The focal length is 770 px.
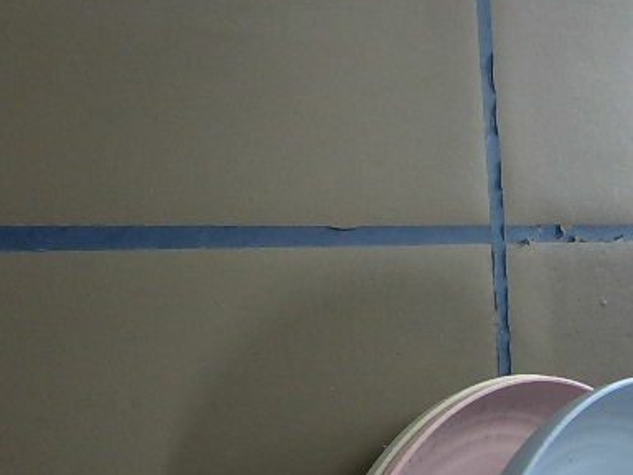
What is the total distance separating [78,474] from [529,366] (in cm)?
24.1

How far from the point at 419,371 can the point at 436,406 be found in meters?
0.034

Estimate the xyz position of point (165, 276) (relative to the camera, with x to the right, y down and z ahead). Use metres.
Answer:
(-0.063, 0.016, 0.320)

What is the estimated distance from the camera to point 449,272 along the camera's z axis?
1.290 ft

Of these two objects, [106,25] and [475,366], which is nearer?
[106,25]

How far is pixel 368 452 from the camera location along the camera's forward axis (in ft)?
1.187

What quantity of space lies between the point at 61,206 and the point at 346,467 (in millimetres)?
173

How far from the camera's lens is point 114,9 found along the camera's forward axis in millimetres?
318

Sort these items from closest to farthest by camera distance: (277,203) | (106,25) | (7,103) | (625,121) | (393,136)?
(7,103) → (106,25) → (277,203) → (393,136) → (625,121)

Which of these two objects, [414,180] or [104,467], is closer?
[104,467]

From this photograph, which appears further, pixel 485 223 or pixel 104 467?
pixel 485 223

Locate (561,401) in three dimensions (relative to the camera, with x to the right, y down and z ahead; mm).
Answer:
(123, 83, 383)

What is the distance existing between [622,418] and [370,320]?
120 mm

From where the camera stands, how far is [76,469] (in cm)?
29.8

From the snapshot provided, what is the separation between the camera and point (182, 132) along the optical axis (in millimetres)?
329

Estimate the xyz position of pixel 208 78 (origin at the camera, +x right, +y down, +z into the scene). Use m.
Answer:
(-0.047, -0.069, 0.336)

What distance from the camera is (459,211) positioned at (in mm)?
399

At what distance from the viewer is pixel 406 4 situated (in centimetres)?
39.2

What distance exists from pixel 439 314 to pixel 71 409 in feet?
0.601

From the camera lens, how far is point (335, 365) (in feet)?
1.170

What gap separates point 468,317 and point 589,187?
12.0 cm

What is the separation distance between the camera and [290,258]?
1.148 ft

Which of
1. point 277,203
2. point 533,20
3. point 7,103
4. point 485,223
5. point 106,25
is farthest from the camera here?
point 533,20
